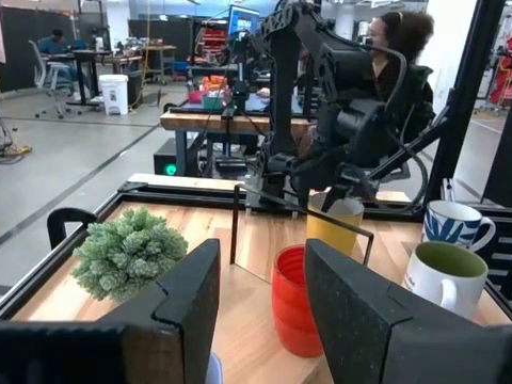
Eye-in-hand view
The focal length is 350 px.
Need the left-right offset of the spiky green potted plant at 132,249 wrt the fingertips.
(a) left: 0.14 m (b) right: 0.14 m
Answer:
(a)
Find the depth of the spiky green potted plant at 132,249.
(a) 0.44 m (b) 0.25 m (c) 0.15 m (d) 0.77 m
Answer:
(a)
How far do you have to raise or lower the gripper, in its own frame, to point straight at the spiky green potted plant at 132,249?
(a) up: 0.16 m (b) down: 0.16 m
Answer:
(b)
